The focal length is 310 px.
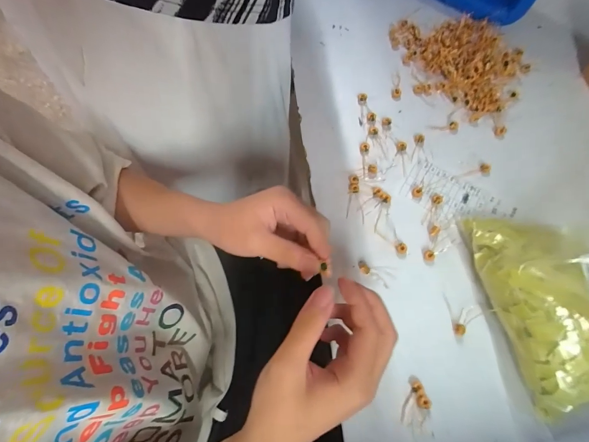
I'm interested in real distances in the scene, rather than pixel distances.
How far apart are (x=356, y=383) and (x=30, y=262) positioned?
0.226 meters

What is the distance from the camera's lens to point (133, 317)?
283 mm

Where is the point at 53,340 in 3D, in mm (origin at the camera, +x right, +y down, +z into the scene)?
(-157, 78, 203)

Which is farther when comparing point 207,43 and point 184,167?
point 184,167

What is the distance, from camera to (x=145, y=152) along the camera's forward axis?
40.0 cm

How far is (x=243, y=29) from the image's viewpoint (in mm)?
324

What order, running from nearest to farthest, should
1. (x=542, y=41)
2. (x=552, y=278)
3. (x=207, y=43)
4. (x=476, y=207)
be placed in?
(x=552, y=278), (x=207, y=43), (x=476, y=207), (x=542, y=41)

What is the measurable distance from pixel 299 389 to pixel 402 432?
0.152 meters

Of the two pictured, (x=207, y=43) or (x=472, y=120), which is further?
(x=472, y=120)

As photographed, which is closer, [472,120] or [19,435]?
[19,435]

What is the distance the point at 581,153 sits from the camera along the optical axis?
40.5 centimetres

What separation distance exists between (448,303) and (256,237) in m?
0.218

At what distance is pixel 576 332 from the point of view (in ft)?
0.867

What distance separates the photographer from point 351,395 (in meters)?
0.207

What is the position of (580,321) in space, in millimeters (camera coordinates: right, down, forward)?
(244, 86, 265)

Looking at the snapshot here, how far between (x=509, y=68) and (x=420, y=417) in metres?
0.448

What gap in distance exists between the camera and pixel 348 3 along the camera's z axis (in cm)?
47.5

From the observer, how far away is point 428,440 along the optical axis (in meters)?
0.285

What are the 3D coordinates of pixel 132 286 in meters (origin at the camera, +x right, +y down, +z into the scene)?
(-0.143, 0.058, 0.275)

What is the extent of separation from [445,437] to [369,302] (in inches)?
6.50

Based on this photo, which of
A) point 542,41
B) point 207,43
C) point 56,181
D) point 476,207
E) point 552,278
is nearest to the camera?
point 56,181

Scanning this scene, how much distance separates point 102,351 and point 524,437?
37.4 centimetres

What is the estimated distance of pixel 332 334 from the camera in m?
0.277
